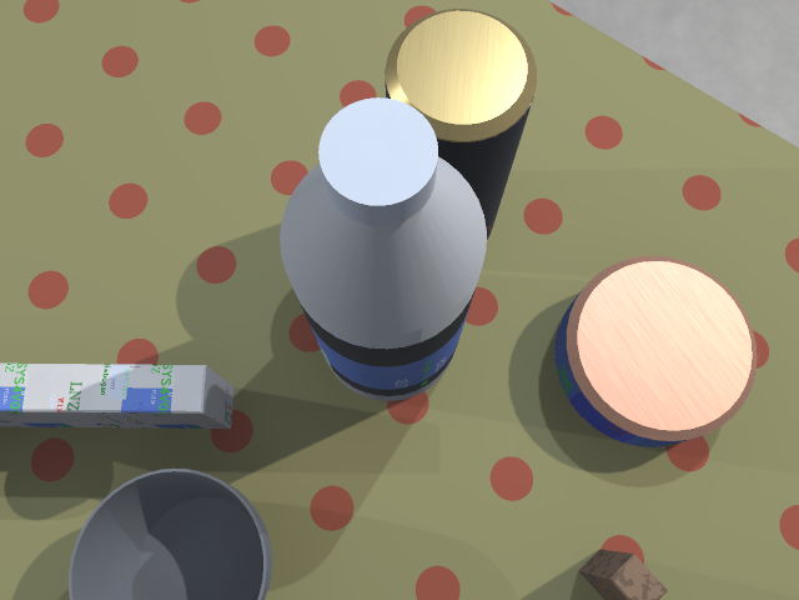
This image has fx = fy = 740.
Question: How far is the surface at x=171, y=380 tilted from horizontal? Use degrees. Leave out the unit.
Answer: 0

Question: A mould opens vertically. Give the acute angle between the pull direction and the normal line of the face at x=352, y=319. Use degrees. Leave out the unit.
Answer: 61

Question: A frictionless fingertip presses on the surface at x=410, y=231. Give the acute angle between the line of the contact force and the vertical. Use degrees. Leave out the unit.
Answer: 61

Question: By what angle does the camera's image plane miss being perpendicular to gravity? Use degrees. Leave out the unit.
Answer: 17

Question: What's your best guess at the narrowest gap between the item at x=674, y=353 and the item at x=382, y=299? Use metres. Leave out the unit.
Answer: 0.047

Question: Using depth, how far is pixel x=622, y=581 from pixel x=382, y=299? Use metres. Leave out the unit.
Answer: 0.154

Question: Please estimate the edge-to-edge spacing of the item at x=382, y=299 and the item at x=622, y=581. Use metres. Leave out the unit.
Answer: 0.105

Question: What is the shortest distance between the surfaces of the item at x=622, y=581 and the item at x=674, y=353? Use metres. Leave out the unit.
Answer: 0.049

